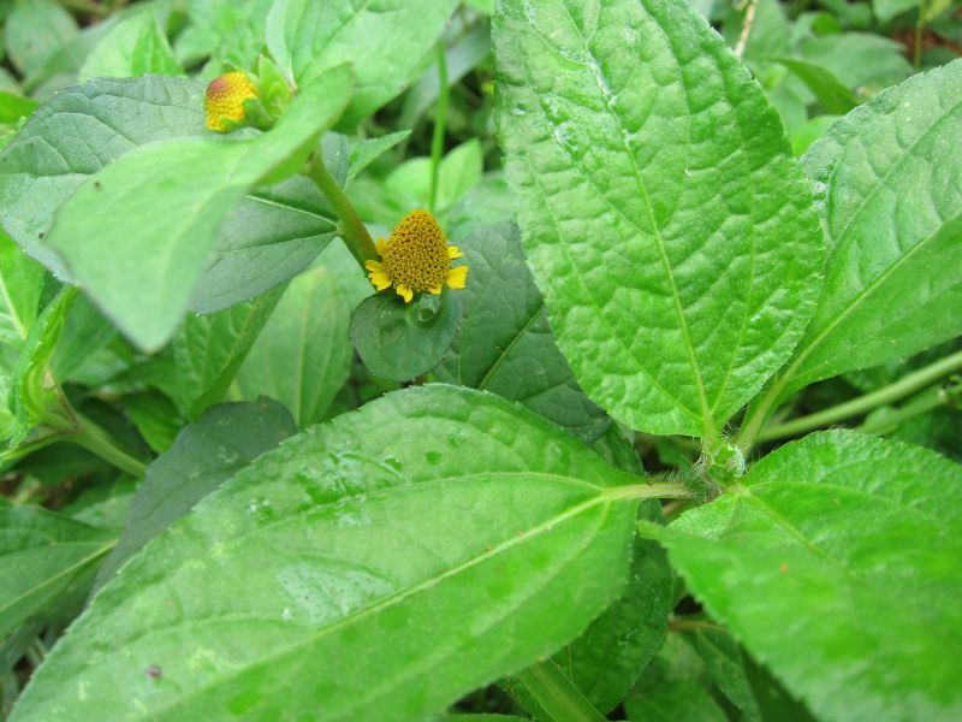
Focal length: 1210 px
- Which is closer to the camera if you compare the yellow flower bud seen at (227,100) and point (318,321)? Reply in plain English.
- Weighing the yellow flower bud seen at (227,100) against point (318,321) for camera distance, the nearer is the yellow flower bud seen at (227,100).
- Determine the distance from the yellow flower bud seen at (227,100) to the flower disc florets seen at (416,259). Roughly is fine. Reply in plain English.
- The 3D distance between the yellow flower bud seen at (227,100) and the flower disc florets seen at (416,259) comes to 3 centimetres.
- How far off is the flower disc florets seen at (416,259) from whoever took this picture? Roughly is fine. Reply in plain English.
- From where the picture was taken, the flower disc florets seen at (416,259) is about 13 centimetres away.
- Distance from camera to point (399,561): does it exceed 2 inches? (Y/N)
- Y
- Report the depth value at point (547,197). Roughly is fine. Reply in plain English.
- The z-distance from the camera to point (547,197) is 12 centimetres.
